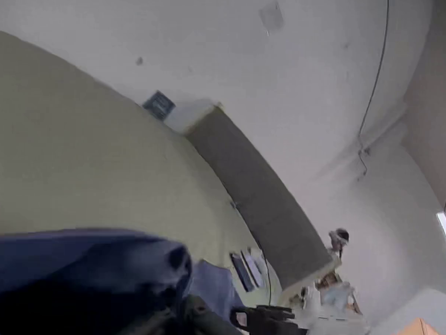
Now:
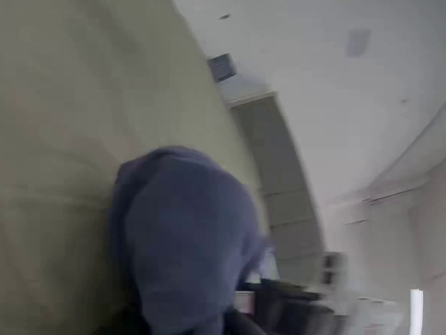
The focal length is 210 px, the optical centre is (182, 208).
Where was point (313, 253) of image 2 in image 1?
[305, 237]
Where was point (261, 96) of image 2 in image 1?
[207, 112]
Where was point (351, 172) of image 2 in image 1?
[334, 135]
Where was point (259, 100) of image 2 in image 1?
[206, 116]
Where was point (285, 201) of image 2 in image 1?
[261, 202]
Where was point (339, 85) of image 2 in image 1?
[276, 64]
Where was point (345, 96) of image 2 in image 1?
[287, 71]
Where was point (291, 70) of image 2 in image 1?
[222, 75]
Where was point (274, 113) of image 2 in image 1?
[223, 123]
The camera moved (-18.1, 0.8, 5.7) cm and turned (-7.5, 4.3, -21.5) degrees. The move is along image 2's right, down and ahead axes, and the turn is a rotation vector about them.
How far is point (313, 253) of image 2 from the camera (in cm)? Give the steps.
Same point in image 1: (305, 237)
Lens distortion: too large to triangulate
Estimated depth ≈ 84.6 cm
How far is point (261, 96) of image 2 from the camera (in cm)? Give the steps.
Same point in image 1: (207, 112)
Lens distortion: too large to triangulate
Estimated depth ≈ 114.7 cm
